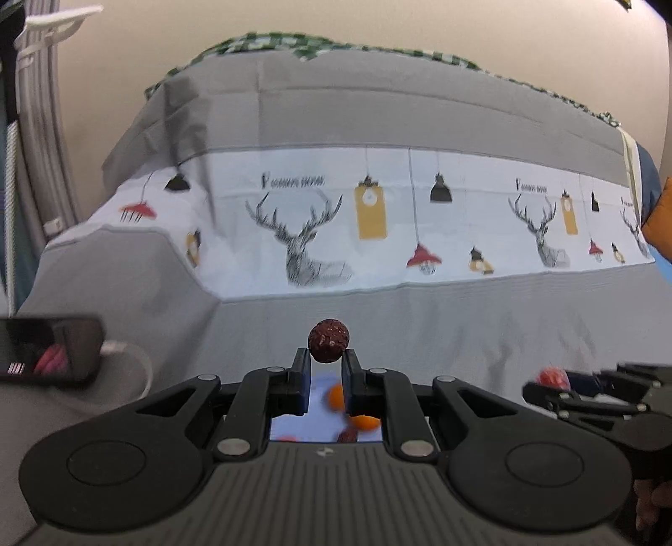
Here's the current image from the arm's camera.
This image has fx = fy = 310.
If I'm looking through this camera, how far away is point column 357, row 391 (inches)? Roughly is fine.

4 inches

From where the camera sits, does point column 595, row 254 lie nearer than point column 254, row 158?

no

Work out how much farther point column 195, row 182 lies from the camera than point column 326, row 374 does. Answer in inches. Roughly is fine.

8 inches

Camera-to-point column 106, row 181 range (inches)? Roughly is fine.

23 inches

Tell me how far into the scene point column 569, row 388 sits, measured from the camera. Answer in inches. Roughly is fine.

7 inches

